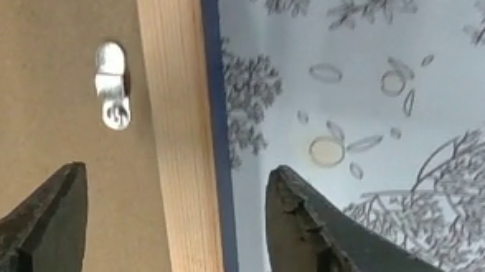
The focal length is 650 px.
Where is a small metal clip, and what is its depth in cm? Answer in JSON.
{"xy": [111, 63], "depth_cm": 17.4}
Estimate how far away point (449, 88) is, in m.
0.157
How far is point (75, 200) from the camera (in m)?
0.135
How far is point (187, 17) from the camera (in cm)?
14.8
